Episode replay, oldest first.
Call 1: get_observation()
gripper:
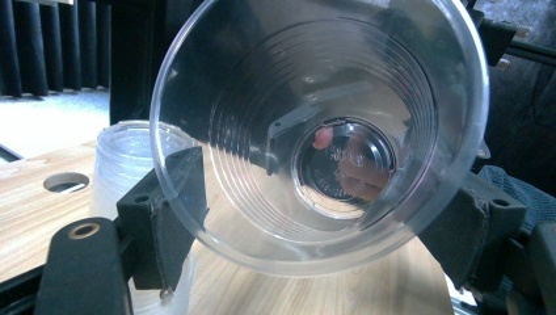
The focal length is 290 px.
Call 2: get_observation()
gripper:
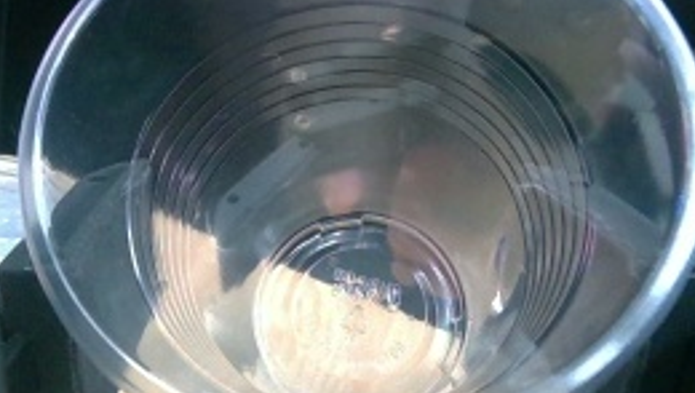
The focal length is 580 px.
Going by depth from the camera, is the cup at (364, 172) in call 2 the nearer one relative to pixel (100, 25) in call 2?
No.
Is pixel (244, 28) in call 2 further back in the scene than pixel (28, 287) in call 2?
Yes.
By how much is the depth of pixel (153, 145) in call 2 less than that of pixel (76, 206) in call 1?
22.4 centimeters.
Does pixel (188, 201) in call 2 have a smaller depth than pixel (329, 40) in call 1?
No.
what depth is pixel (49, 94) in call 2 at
8.7 centimeters.
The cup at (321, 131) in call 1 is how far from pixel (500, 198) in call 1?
7.3 centimeters.
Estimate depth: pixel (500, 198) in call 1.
7.4 centimeters.
